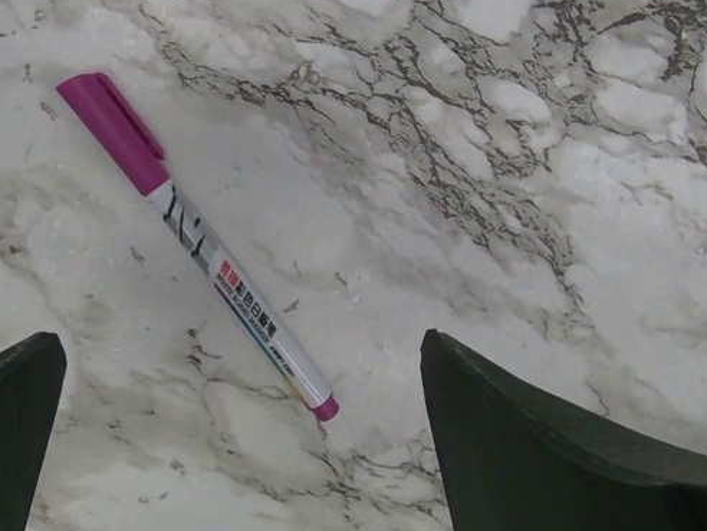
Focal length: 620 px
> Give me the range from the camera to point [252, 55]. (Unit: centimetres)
19.2cm.
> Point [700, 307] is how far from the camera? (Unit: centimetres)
24.2cm.
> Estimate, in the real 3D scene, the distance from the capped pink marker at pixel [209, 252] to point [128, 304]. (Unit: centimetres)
3.6cm.
